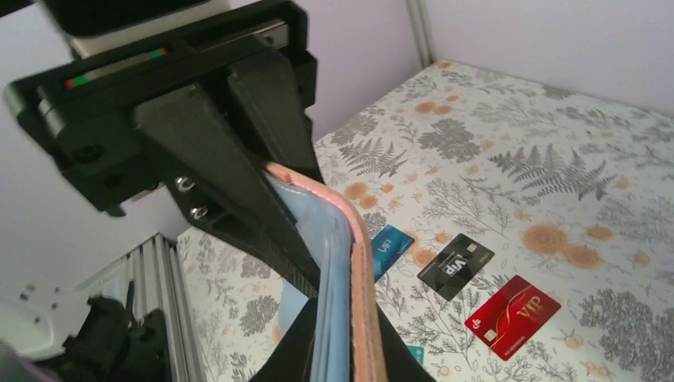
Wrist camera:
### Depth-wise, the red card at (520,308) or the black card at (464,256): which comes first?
The red card

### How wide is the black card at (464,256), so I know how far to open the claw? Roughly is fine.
~5 centimeters

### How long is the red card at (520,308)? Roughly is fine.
~8 centimeters

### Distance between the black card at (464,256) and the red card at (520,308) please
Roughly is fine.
~9 centimeters

